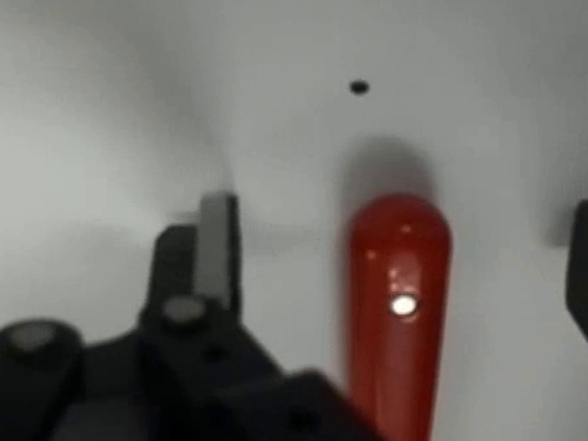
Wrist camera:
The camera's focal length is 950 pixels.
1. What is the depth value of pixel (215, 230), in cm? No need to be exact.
Depth: 15 cm.
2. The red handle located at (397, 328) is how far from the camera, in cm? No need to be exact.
Depth: 16 cm.
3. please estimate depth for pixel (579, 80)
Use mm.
I'd estimate 156 mm.
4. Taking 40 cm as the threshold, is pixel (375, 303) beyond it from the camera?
nope
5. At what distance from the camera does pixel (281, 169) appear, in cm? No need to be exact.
Around 16 cm.
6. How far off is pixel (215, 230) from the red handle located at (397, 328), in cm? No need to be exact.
The distance is about 4 cm.
